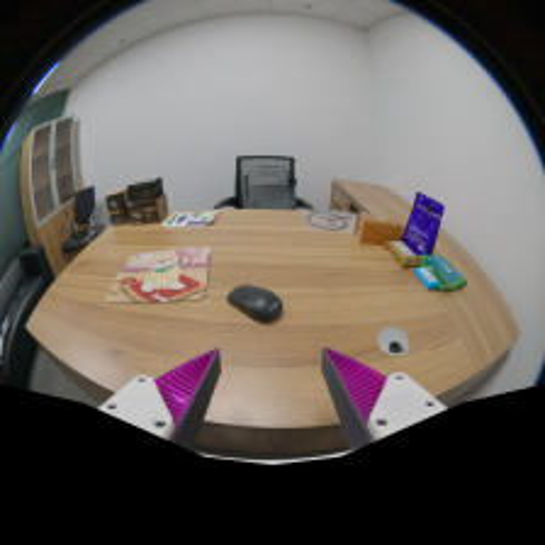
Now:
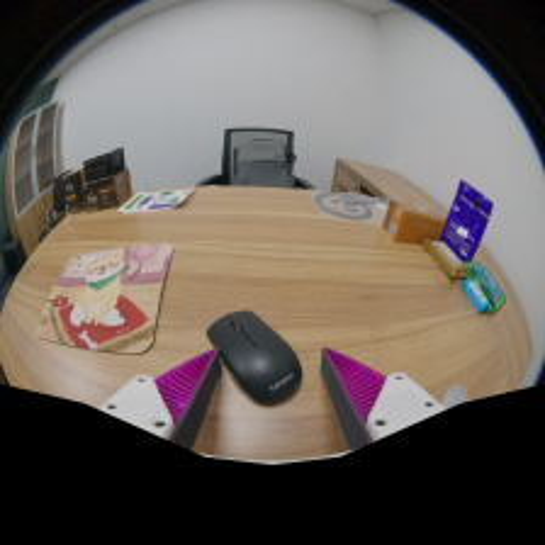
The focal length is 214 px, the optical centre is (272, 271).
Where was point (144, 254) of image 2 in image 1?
[191, 253]
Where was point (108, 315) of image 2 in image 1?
[173, 284]
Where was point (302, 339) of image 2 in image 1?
[285, 291]
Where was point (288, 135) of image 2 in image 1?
[290, 161]
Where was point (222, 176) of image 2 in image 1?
[236, 198]
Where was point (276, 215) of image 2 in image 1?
[276, 229]
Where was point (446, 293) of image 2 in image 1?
[396, 275]
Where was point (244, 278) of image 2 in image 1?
[256, 265]
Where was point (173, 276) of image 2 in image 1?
[214, 264]
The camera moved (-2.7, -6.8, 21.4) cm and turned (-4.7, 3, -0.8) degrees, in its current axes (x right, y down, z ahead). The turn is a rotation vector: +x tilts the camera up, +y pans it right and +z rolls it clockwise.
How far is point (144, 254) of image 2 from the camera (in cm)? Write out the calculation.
In image 1: (191, 253)
Lens distortion: too large to triangulate
Depth by eye ≈ 31.0 cm
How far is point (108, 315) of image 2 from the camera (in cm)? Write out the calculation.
In image 1: (173, 284)
Lens distortion: too large to triangulate
Depth by eye ≈ 21.1 cm
